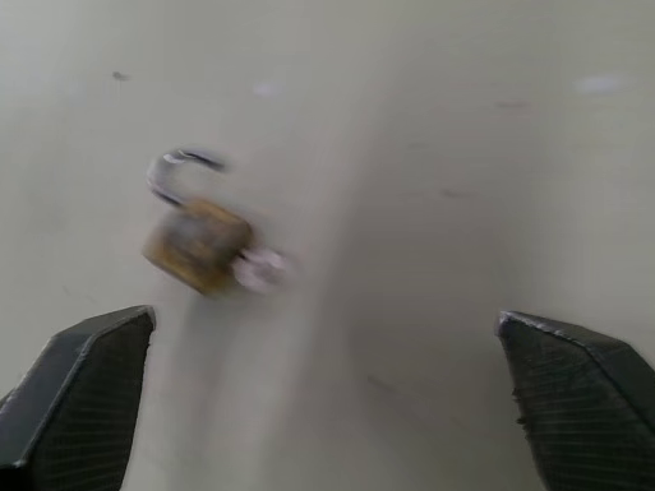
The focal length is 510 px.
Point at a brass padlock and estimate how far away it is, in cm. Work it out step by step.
Position in the image: (202, 245)
Endpoints: (150, 260), (231, 211)
Span in pixels = √((231 − 150)² + (260 − 211)²) = 95 px
True span ≈ 2.4 cm
Depth = focal length × true span ÷ span in pixels = 510 × 2.4 ÷ 95 = 12.9 cm
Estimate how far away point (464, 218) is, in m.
0.110
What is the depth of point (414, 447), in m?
0.096
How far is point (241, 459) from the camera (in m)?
0.111
